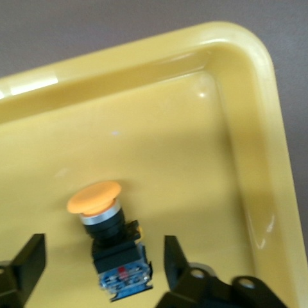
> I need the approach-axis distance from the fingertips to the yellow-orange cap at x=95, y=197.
0.8 cm or so.
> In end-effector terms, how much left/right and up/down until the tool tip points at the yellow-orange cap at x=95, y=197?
Go 0.8 cm left and 3.0 cm up.
